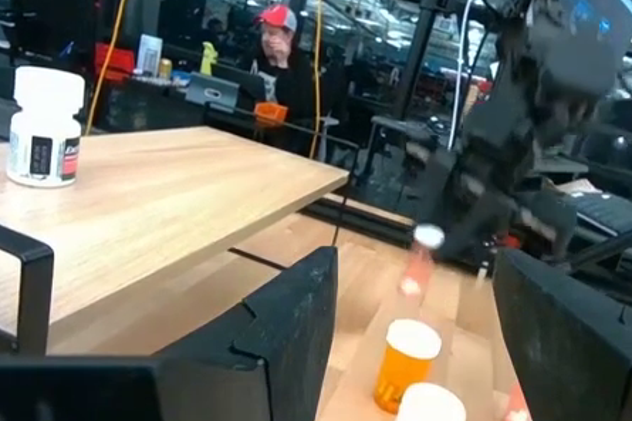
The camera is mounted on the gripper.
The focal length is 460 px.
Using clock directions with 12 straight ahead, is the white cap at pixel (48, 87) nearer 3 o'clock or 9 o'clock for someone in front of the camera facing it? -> 3 o'clock
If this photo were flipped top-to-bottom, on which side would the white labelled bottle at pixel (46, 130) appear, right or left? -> Left
